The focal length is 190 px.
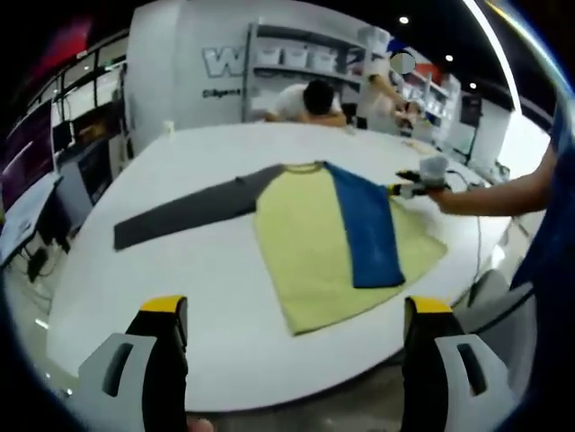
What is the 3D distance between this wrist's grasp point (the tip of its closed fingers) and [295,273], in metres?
0.17

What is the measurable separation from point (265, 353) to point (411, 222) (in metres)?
0.48

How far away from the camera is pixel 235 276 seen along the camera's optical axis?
0.27 metres

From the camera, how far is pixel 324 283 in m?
0.28

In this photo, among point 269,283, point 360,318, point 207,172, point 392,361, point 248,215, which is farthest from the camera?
point 207,172

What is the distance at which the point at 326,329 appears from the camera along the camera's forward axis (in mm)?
212

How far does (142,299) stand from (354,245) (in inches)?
14.91

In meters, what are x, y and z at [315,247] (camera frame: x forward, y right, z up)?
(0.342, 0.042, -0.054)

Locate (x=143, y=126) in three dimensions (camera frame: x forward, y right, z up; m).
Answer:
(1.686, -1.912, 1.160)

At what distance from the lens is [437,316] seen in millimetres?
65

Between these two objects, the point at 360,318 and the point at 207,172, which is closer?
the point at 360,318

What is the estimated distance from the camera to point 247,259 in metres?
0.30

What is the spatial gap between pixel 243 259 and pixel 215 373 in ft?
0.61

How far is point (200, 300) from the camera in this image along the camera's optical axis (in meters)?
0.22

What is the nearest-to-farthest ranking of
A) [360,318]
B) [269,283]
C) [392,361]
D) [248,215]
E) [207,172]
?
[392,361], [360,318], [269,283], [248,215], [207,172]

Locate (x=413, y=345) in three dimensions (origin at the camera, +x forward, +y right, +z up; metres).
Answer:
(0.060, 0.057, -0.060)

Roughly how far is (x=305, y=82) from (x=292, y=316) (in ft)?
8.38

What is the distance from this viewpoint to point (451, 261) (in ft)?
1.08

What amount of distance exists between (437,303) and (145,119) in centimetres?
283.3

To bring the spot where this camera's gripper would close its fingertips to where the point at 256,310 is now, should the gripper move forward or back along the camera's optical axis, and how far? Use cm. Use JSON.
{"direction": "forward", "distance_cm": 10.2}

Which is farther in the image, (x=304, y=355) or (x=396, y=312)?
(x=396, y=312)

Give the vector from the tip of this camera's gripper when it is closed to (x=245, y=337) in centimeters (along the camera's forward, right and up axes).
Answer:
(6.7, -5.3, -9.4)

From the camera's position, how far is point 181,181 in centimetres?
52.0

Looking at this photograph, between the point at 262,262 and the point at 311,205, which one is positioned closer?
the point at 262,262

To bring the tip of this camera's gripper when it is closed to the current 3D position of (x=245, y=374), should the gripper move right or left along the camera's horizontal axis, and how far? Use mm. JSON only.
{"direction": "left", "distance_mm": 48}

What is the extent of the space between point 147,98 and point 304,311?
2.77m

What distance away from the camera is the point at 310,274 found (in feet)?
0.95
